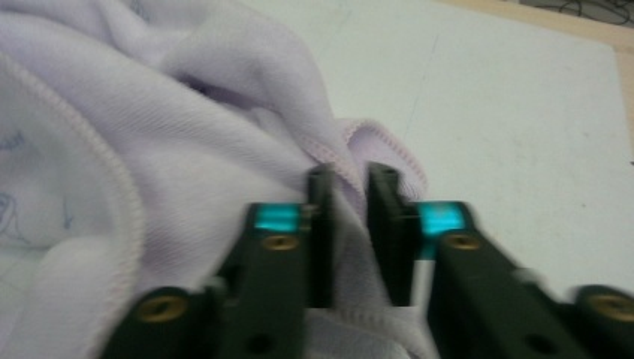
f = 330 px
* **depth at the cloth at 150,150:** 4.5 inches.
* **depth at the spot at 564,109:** 8.0 inches.
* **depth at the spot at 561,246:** 5.9 inches.
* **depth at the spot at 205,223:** 4.2 inches.
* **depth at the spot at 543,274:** 5.6 inches.
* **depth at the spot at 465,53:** 9.2 inches.
